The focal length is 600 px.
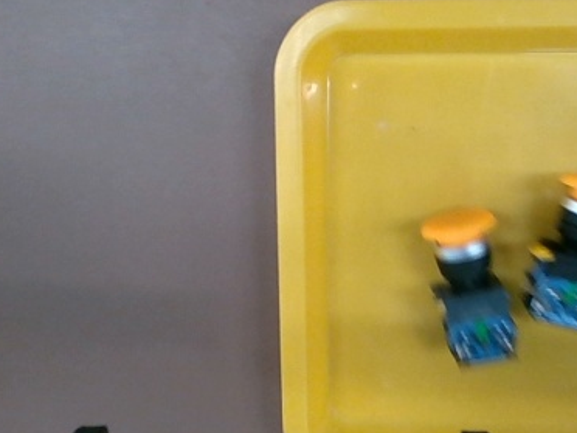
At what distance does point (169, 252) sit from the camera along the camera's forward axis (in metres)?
0.36

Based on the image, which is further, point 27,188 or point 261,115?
point 27,188

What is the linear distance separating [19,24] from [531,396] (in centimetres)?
36.7

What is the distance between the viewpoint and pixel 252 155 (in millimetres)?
344

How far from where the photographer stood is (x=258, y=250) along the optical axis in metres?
0.35

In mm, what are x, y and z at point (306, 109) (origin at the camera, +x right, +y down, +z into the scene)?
(10, -56, 314)

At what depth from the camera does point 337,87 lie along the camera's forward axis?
12.94 inches

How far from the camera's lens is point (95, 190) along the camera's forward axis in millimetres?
362

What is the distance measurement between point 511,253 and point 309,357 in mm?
128

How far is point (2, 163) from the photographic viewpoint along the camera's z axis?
1.209 feet

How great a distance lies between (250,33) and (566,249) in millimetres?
206

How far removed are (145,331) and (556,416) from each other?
25.3 centimetres

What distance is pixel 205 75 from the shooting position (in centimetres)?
34.0

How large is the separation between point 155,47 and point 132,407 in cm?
22.1

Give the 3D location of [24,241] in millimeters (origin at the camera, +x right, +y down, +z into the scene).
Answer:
(-160, 15, 375)

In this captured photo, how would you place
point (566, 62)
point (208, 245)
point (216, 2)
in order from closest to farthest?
point (566, 62) → point (216, 2) → point (208, 245)

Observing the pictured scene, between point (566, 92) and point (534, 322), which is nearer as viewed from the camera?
point (566, 92)

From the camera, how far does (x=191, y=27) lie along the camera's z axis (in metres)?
0.34

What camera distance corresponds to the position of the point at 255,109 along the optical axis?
1.113 ft

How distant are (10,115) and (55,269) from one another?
9.4 centimetres

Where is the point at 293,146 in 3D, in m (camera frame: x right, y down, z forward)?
(0.003, -0.036, 0.311)

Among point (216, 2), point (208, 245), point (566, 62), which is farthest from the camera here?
point (208, 245)

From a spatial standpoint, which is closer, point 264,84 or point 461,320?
point 461,320
